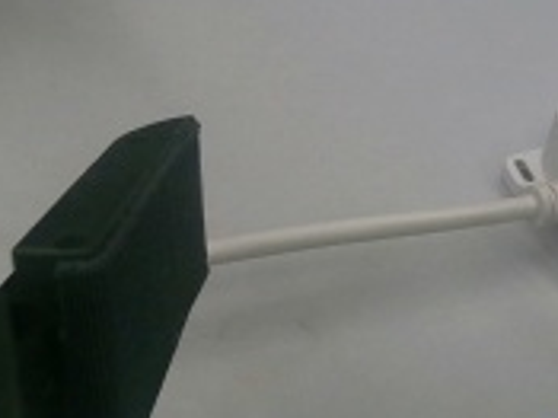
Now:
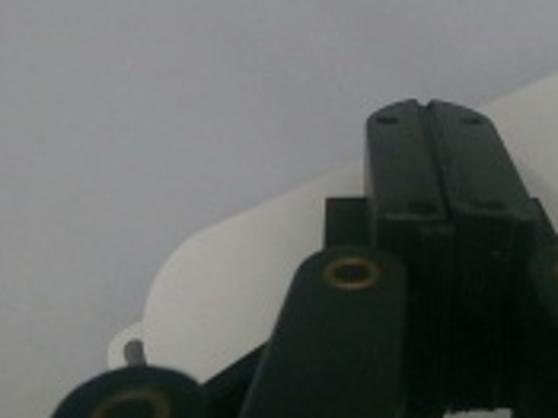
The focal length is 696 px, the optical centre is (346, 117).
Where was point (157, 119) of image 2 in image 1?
[504, 88]
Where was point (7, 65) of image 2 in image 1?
[415, 56]
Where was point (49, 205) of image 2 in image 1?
[449, 115]
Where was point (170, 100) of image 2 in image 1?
[510, 81]
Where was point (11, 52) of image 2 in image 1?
[416, 51]
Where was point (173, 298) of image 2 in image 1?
out of view
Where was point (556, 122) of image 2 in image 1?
out of view
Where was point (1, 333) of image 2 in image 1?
[432, 161]
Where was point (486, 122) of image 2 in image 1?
out of view
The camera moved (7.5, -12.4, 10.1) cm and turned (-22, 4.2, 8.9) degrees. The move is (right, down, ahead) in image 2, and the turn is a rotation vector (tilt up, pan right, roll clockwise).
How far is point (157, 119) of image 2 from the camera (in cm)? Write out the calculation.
Same point in image 1: (504, 88)
Lens distortion: small
With the camera's turn undone = (504, 88) rotated by (22, -4.2, -8.9) degrees = (435, -218)
Shift in y = -218 − 119 = -337 px
Pixels from centre = -218 − 117 = -335 px
Depth = (focal length × move down − pixels from centre × move ahead) / shift = (696 × (-12.4) − (-335) × 10.1) / (-337) = (-8630.4 − (-3383.5)) / (-337) = -5246.9 / (-337) = 15.6 cm
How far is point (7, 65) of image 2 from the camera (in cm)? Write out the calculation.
Same point in image 1: (415, 56)
Lens distortion: small
With the camera's turn undone = (415, 56) rotated by (22, -4.2, -8.9) degrees = (334, -243)
Shift in x = 334 − 7 = 327 px
Pixels from centre = 334 − 346 = -12 px
Depth = (focal length × move right − pixels from centre × move ahead) / shift = (696 × 7.5 − (-12) × 10.1) / 327 = (5220 − (-121.2)) / 327 = 5341.2 / 327 = 16.3 cm
